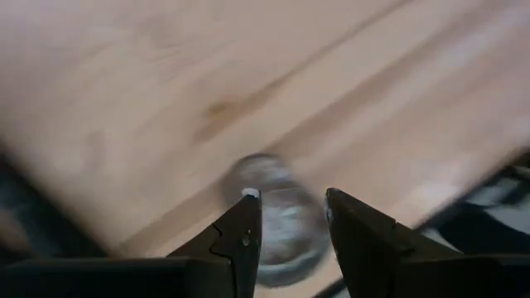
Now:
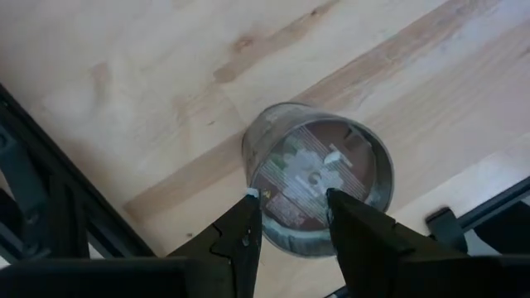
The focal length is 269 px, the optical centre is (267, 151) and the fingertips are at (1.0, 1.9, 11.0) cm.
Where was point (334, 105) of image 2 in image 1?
[295, 153]
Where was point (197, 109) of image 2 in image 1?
[180, 163]
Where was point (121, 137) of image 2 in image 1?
[115, 188]
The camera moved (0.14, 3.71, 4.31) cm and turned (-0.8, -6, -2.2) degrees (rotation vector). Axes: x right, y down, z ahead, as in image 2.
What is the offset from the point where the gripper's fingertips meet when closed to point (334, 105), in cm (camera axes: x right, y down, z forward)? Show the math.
Same point in image 1: (295, 153)
Lens distortion: small
With the camera's turn undone = (295, 153) rotated by (0.8, 6, 2.2) degrees = (324, 151)
Disparity in y = 151 - 105 = 46 px
Pixels from centre = 151 - 151 = 0 px
Depth = (focal length · move down - pixels from centre · move ahead) / disparity = (269 · 3.71 - 0 · 4.31) / 46 = (997.99 - 0) / 46 = 997.99 / 46 = 21.7 cm
Right of the camera = (x - centre x) · depth / focal length = (334 - 267) · 21.7 / 269 = 5.4 cm
Down from the camera = (y - centre y) · depth / focal length = (105 - 151) · 21.7 / 269 = -3.7 cm
Offset = (right, down, depth) - fingertips = (5.4, -3.7, 21.7) - (1.0, 1.9, 11.0) = (4.4, -5.6, 10.7) cm
If I closed now, would that point be between the fingertips? no
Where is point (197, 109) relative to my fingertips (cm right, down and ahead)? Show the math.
Same point in image 1: (180, 163)
Lens distortion: small
With the camera's turn undone = (180, 163) rotated by (0.8, 6, 2.2) degrees = (210, 156)
Disparity in y = 156 - 109 = 47 px
Pixels from centre = 156 - 151 = 5 px
Depth = (focal length · move down - pixels from centre · move ahead) / disparity = (269 · 3.71 - 5 · 4.31) / 47 = (997.99 - 21.55) / 47 = 976.44 / 47 = 20.8 cm
Right of the camera = (x - centre x) · depth / focal length = (197 - 267) · 20.8 / 269 = -5.4 cm
Down from the camera = (y - centre y) · depth / focal length = (109 - 151) · 20.8 / 269 = -3.2 cm
Offset = (right, down, depth) - fingertips = (-5.4, -3.2, 20.8) - (1.0, 1.9, 11.0) = (-6.4, -5.1, 9.8) cm
If I closed now, would that point be between the fingertips? no
